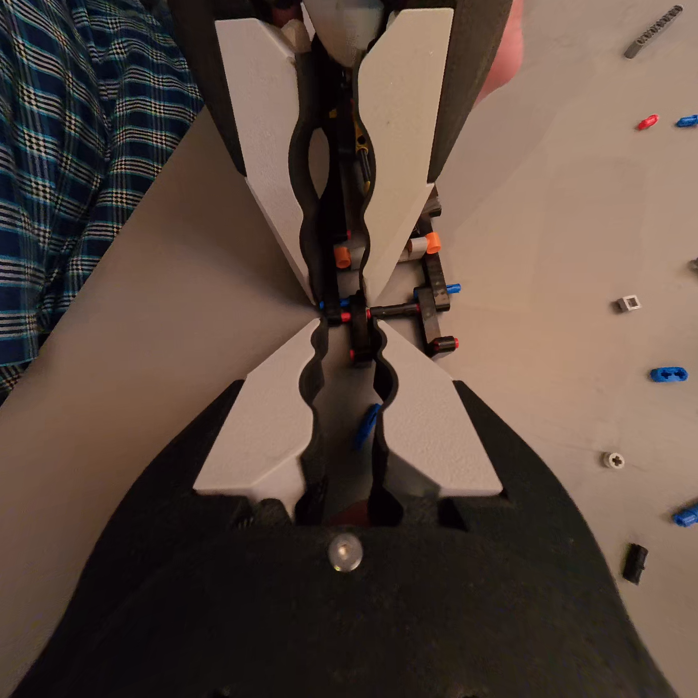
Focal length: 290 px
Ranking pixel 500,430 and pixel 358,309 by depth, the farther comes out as pixel 358,309.
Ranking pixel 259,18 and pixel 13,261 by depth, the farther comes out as pixel 13,261.
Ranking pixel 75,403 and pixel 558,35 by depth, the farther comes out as pixel 558,35.
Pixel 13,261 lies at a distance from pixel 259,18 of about 13 centimeters.
